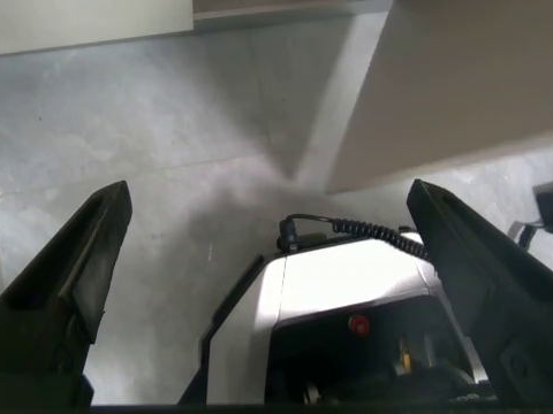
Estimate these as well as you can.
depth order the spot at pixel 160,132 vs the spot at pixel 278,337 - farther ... the spot at pixel 160,132
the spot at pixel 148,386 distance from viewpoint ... 72.1 cm
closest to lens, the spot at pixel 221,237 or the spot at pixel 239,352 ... the spot at pixel 239,352
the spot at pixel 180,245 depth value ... 73.2 cm
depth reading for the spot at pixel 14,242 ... 66.8 cm
